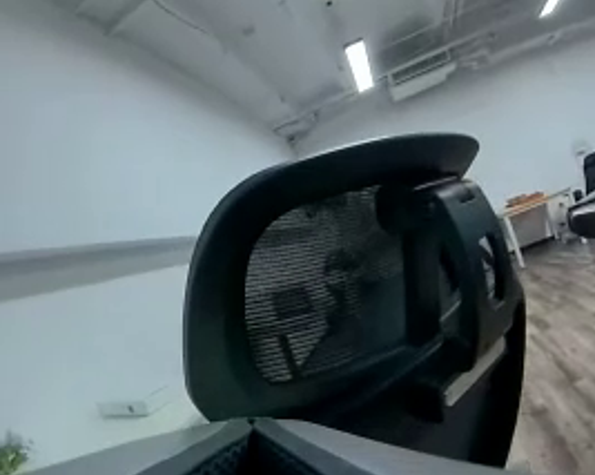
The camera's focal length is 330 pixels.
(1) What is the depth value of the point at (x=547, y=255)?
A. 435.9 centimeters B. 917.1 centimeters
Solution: A
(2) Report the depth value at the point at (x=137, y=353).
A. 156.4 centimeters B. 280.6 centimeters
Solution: A
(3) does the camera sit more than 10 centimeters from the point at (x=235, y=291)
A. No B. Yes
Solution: B
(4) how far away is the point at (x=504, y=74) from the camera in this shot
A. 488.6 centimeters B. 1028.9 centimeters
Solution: A
